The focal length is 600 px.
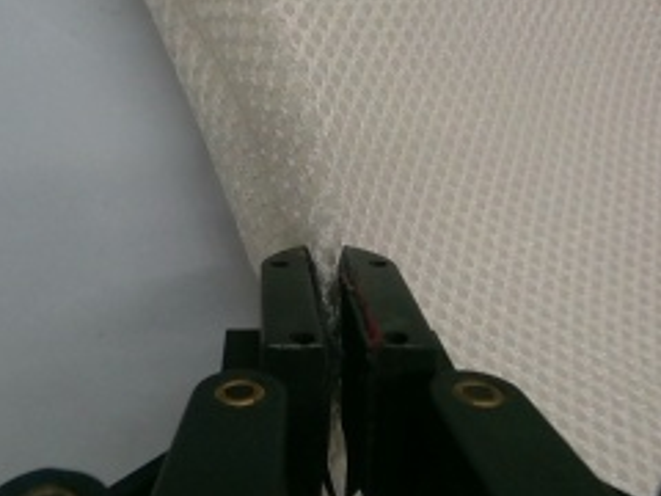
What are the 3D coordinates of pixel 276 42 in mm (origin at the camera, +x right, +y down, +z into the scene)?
(-11, -43, 125)

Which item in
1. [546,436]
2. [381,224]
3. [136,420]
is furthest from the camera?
[381,224]

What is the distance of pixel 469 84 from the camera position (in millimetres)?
179

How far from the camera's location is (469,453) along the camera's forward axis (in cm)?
6.4

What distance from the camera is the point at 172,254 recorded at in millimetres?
125

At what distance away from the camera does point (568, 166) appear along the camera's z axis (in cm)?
18.3

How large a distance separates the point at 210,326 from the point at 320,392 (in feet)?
0.161

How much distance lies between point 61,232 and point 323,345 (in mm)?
71

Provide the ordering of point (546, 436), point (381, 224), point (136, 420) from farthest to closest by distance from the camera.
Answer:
point (381, 224)
point (136, 420)
point (546, 436)

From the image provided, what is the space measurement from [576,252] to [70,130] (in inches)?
5.39

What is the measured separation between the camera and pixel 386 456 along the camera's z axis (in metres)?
0.080

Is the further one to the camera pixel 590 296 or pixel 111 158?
pixel 590 296

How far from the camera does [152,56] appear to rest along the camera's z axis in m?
0.143

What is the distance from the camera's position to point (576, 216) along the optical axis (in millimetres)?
178

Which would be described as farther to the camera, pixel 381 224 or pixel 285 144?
pixel 381 224

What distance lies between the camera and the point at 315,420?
0.079 m

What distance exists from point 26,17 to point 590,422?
0.542ft

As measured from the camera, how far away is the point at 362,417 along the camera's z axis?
0.272 ft

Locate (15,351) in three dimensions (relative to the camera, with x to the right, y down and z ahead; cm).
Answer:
(-6.0, 2.0, 10.7)

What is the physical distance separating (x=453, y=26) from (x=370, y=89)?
37mm

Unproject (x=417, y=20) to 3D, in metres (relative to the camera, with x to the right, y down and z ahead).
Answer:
(0.024, -0.065, 0.177)

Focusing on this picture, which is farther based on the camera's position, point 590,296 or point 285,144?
point 590,296
